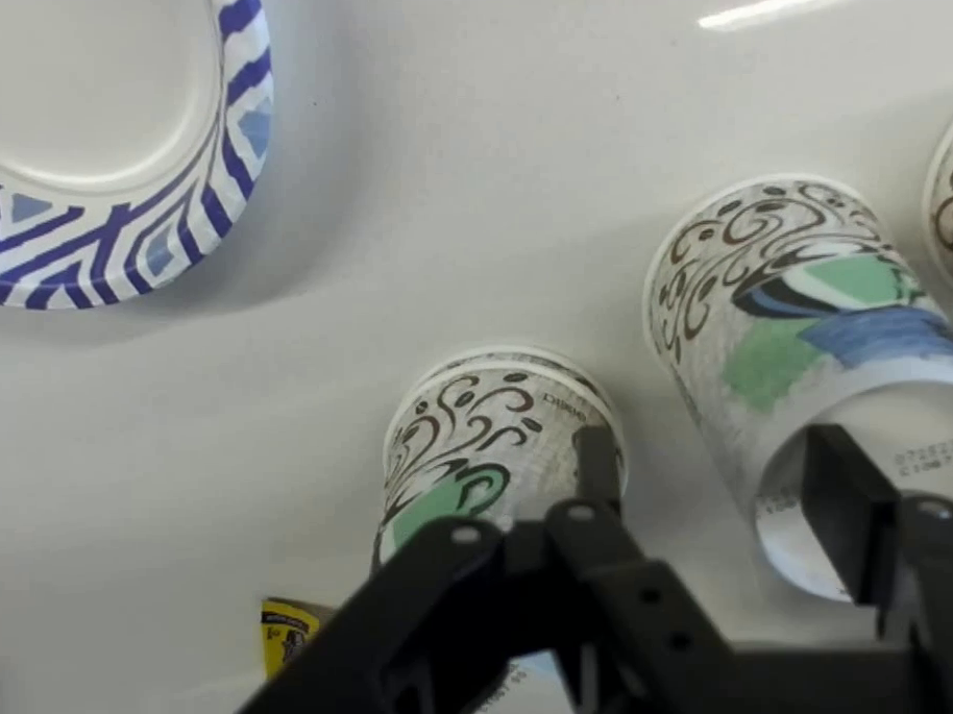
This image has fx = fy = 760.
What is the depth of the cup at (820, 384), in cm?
16.7
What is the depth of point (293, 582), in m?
0.325
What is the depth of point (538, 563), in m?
0.120
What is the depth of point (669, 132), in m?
0.237
